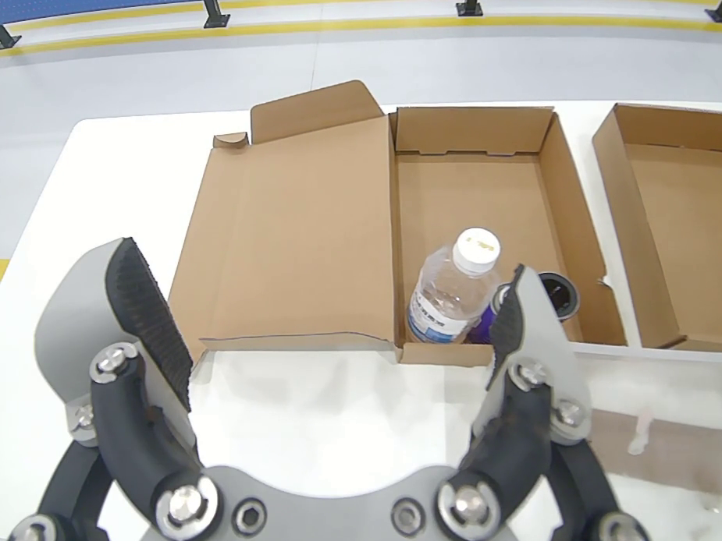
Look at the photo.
If a gripper can open just wide enough to grasp the white cap at (478, 246), can it open wide enough to grasp the bottle at (457, 284)?
no
When packing a bag, which of the white cap at (478, 246) or the bottle at (457, 284) is the bulkier item to fit in?
the bottle
